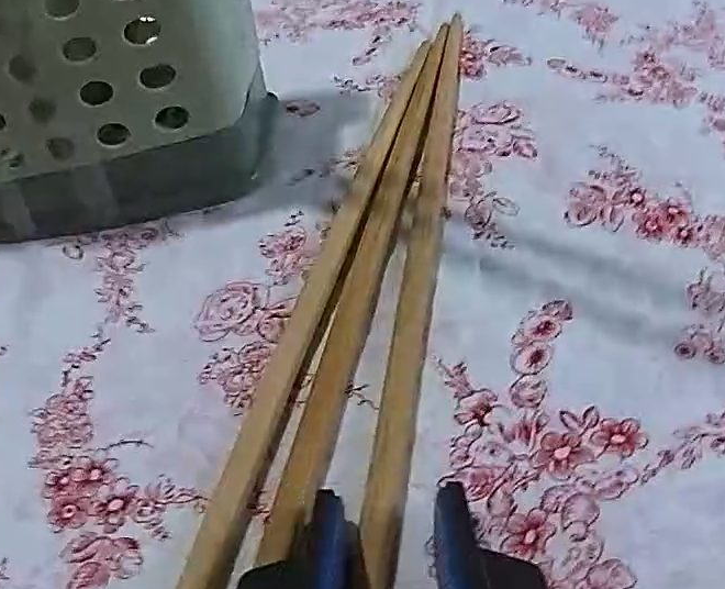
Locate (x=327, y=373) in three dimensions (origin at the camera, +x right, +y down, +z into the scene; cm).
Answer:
(-0.8, 1.8, 15.3)

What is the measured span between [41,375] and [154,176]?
0.221ft

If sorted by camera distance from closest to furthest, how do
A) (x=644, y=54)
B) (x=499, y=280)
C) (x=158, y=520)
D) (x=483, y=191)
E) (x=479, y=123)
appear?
(x=158, y=520) → (x=499, y=280) → (x=483, y=191) → (x=479, y=123) → (x=644, y=54)

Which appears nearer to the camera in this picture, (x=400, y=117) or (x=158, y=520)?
(x=158, y=520)

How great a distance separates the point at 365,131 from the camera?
22.1 centimetres

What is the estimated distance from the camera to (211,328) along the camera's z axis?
0.170 metres

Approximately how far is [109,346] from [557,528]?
0.119 m

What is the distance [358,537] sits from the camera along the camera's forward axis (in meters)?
0.125

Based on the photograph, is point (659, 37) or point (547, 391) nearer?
point (547, 391)

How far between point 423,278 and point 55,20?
11.9 centimetres

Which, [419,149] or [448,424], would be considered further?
[419,149]

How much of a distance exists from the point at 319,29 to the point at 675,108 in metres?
0.151

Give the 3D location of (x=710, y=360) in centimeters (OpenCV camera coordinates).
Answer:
(8.1, 1.5, 14.3)

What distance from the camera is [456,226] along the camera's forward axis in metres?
0.184

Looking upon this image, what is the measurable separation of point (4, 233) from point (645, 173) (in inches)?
8.21

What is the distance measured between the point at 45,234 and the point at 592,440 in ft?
0.578

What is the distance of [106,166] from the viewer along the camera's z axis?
190 millimetres

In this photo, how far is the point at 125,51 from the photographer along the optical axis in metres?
0.165

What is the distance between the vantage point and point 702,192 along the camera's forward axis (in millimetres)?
183

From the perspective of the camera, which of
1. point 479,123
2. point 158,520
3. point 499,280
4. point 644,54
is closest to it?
point 158,520

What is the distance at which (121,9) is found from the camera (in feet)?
0.514

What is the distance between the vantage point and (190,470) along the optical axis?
0.142 metres

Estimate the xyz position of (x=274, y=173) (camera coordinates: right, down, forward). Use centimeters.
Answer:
(-2.8, -3.8, 21.1)
